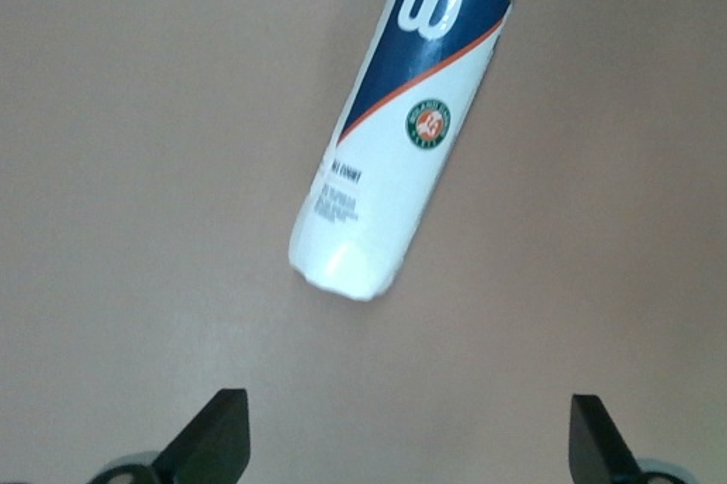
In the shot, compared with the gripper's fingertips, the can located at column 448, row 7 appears higher.
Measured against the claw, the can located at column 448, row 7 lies right.
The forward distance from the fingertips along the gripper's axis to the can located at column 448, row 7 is 6.6 in.
